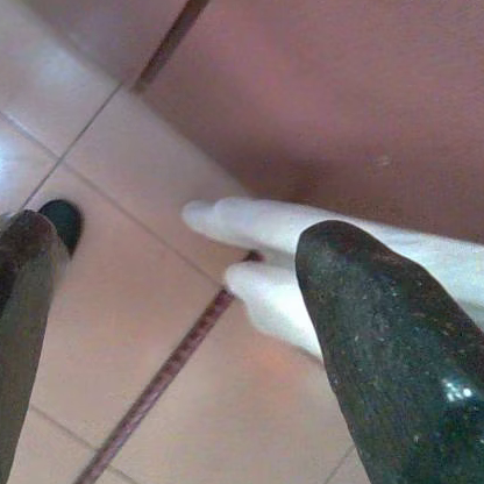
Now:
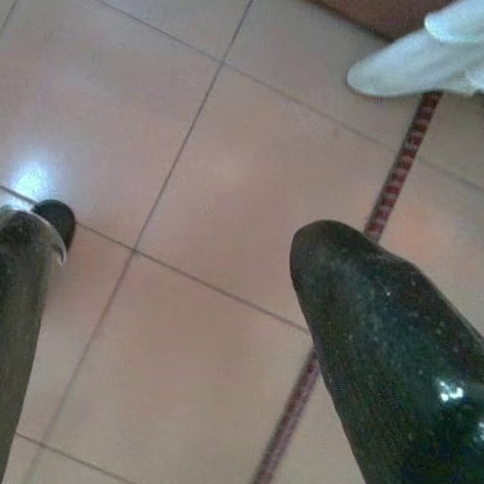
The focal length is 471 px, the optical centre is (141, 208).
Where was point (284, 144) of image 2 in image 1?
[108, 255]
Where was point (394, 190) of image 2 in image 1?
[211, 321]
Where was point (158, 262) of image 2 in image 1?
out of view
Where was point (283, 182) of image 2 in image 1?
[98, 292]
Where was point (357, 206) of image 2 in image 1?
[170, 330]
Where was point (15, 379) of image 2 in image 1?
on the gripper
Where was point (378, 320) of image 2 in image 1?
on the gripper
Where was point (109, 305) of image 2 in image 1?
out of view
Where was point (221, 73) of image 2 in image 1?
[57, 171]
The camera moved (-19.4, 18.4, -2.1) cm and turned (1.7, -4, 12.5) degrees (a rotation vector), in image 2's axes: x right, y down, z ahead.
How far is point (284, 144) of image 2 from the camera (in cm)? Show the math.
Match in image 1: (108, 255)
Lens distortion: small
With the camera's turn undone = (108, 255) rotated by (-1.7, 4, -12.5) degrees = (153, 271)
Shift in x = 153 - 284 = -131 px
Pixels from centre = 153 - 141 = 12 px
Depth = (focal length * move right - pixels from centre * move ahead) / shift = (471 * (-19.4) - 12 * (-2.1)) / (-131) = (-9137.4 - (-25.2)) / (-131) = -9112.2 / (-131) = 69.6 cm
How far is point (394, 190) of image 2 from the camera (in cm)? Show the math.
Match in image 1: (211, 321)
Lens distortion: small
With the camera's turn undone = (211, 321) rotated by (-1.7, 4, -12.5) degrees = (270, 316)
Shift in y = 316 - 190 = 126 px
Pixels from centre = 316 - 208 = 108 px
Depth = (focal length * move down - pixels from centre * move ahead) / shift = (471 * 18.4 - 108 * (-2.1)) / 126 = (8666.4 - (-226.8)) / 126 = 8893.2 / 126 = 70.6 cm
